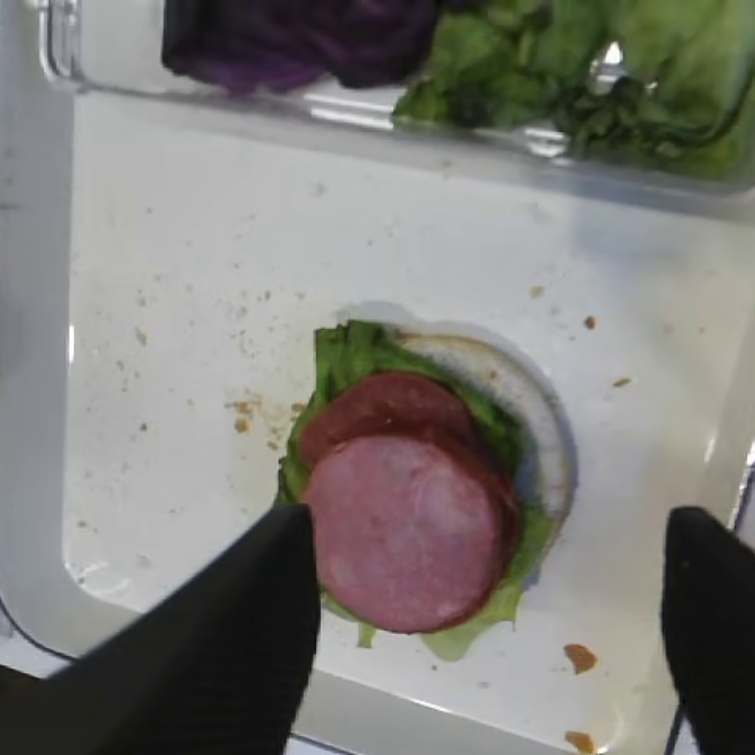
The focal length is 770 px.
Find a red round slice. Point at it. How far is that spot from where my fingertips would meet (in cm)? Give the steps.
Where the fingertips would meet: pixel (490, 566), depth ≈ 11.9 cm
Red round slice: pixel (405, 507), depth ≈ 22.3 cm
Forward = object depth − fingertip depth = 22.3 − 11.9 = 10.4 cm
Right of the fingertips ≈ -2.5 cm
Down from the fingertips ≈ 1.2 cm
Distance = √(forward² + right² + down²) = √(10.4² + (-2.5)² + 1.2²) = 10.8 cm
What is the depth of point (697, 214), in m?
0.225
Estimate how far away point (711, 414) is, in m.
0.238
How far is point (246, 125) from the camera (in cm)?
25.0
